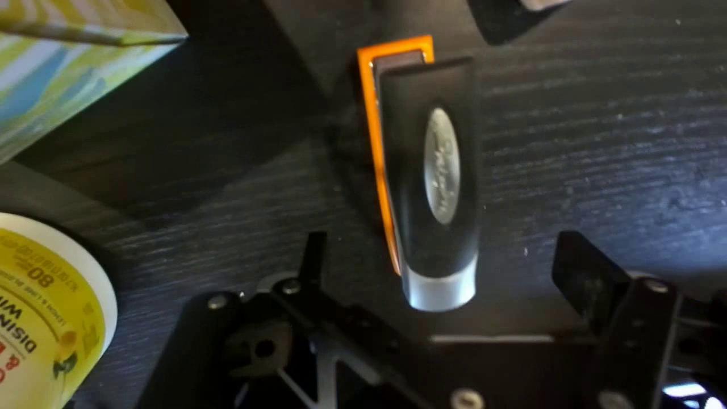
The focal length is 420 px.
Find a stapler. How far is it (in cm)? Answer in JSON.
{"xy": [429, 171], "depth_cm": 16.1}
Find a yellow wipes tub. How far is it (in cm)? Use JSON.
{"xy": [46, 318], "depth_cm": 17.8}
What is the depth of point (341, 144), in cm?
21.6
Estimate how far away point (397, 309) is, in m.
0.256
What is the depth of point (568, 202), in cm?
23.9
